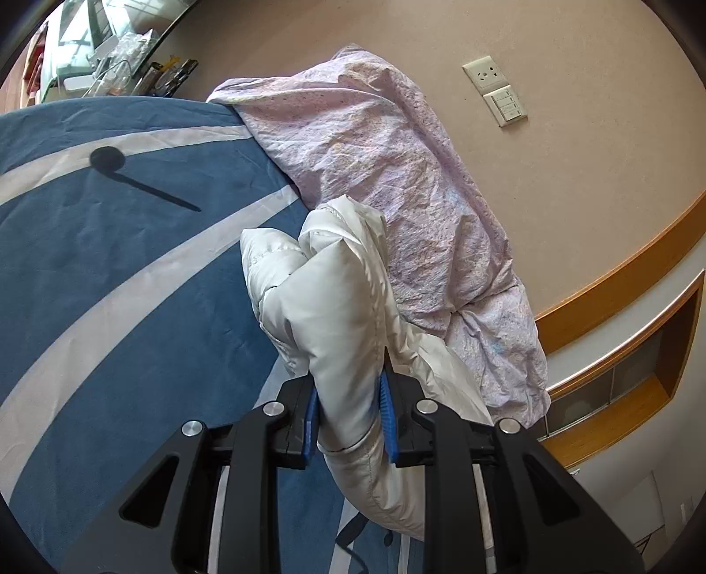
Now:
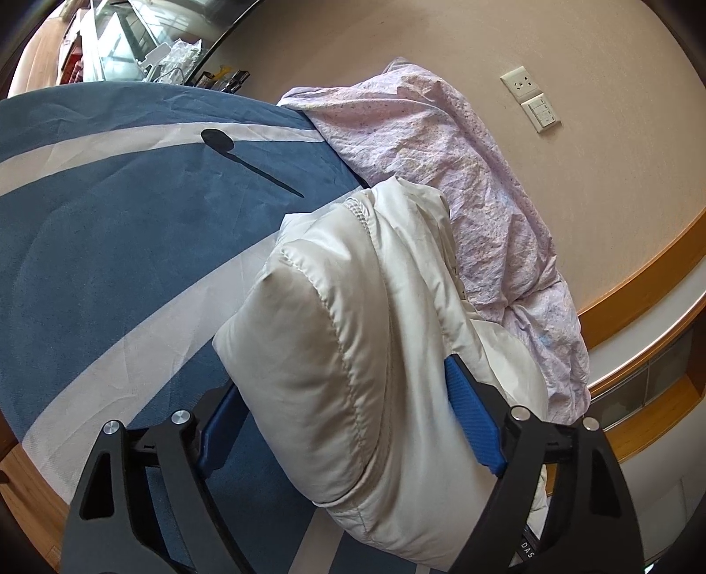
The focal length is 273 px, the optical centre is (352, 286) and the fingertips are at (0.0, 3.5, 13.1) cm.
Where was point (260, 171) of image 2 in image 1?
[151, 188]
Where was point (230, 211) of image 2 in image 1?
[102, 247]
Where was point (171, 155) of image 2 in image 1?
[52, 190]
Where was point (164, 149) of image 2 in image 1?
[47, 184]
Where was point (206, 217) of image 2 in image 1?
[75, 258]
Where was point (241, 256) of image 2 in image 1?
[107, 298]
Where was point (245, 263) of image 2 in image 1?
[111, 306]
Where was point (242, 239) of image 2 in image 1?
[109, 279]
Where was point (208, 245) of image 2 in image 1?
[74, 292]
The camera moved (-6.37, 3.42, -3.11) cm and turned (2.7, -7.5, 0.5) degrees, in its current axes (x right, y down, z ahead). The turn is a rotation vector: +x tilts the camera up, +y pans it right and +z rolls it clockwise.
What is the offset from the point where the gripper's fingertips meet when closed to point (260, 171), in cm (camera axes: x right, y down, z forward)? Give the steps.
Match in image 1: (151, 188)
Lens distortion: too large to triangulate
Depth by eye ~ 23.0 cm
Right of the camera ~ -8.6 cm
Down from the camera ~ -10.9 cm
Offset = (right, down, depth) - fingertips = (-8.6, -10.9, 23.0) - (0.0, 3.5, 13.1) = (-8.6, -14.4, 9.9) cm
Between the fingers? no
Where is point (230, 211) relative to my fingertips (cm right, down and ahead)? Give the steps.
Match in image 1: (102, 247)
Lens distortion: too large to triangulate
Depth by eye ~ 17.6 cm
Right of the camera ~ -8.7 cm
Down from the camera ~ -5.4 cm
Offset = (right, down, depth) - fingertips = (-8.7, -5.4, 17.6) - (0.0, 3.5, 13.1) = (-8.7, -8.9, 4.5) cm
Between the fingers? no
